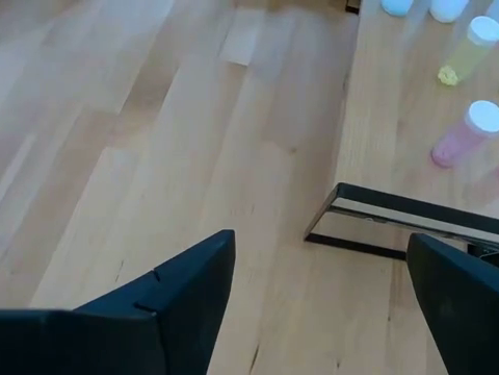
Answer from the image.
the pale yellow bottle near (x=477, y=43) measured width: 2 cm
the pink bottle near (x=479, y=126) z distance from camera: 23 cm
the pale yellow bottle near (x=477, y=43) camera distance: 27 cm
